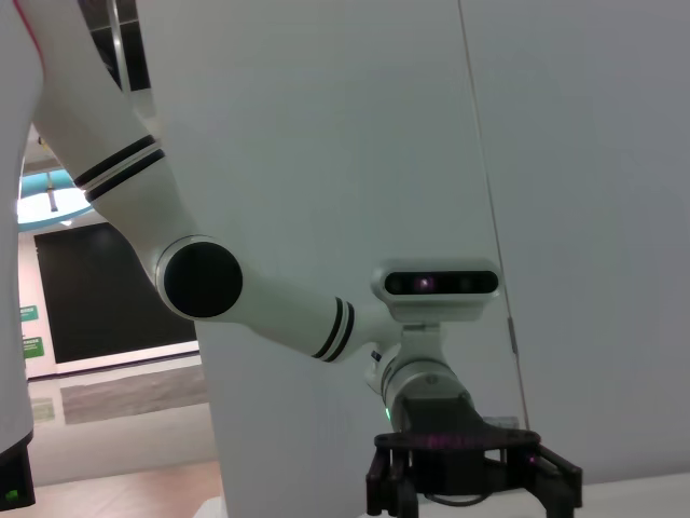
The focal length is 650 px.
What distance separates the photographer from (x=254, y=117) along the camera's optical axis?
795 mm

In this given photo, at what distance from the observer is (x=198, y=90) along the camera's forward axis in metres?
0.80

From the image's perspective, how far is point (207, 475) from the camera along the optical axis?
10.709ft

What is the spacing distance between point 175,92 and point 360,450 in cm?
49.5

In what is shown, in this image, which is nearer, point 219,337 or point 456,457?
point 456,457

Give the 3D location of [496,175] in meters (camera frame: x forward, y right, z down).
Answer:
(0.784, 0.173, -0.102)

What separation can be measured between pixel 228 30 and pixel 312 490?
572 millimetres

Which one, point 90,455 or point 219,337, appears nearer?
point 219,337

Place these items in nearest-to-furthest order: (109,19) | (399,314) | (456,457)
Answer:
(456,457)
(399,314)
(109,19)

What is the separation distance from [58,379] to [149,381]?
1.987 ft

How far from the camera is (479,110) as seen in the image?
0.78m

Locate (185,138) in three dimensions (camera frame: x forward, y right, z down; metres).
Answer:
(0.803, -0.204, -0.149)

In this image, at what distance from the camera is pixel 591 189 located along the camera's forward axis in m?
0.78

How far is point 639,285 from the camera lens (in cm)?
78.2

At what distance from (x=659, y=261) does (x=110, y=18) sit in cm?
374.5

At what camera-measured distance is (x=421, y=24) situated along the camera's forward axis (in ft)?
2.55

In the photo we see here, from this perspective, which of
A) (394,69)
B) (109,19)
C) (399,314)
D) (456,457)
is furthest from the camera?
(109,19)

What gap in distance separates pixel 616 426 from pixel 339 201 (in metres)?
0.43

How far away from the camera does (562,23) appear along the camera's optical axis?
30.37 inches

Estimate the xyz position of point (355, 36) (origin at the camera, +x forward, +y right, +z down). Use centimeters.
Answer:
(78.3, 0.3, -26.8)

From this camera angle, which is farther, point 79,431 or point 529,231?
point 79,431

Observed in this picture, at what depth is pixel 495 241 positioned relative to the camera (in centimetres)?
78.9

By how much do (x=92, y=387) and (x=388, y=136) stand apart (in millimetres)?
4103
